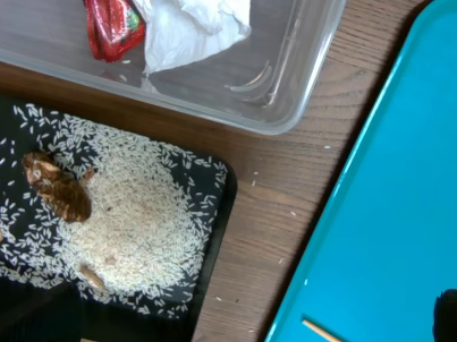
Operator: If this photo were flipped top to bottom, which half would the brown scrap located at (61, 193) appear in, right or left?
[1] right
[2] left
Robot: 2
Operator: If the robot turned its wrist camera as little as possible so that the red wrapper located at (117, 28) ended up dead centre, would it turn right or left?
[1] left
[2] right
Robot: 1
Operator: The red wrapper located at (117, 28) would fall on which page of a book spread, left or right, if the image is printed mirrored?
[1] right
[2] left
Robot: 1
